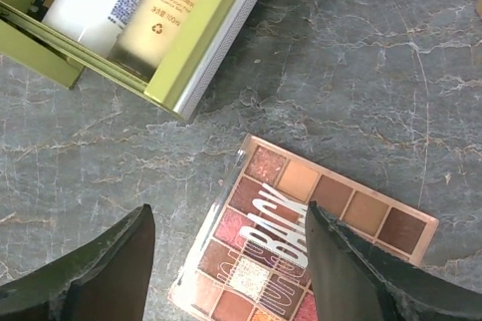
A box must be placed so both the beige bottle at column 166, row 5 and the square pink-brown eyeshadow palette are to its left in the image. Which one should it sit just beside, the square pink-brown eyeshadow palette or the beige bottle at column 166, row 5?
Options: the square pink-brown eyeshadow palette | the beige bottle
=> the square pink-brown eyeshadow palette
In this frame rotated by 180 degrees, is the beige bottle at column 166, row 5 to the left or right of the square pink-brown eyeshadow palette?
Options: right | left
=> right
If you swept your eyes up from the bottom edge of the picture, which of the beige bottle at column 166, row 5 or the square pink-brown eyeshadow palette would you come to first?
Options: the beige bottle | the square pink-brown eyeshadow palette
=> the square pink-brown eyeshadow palette
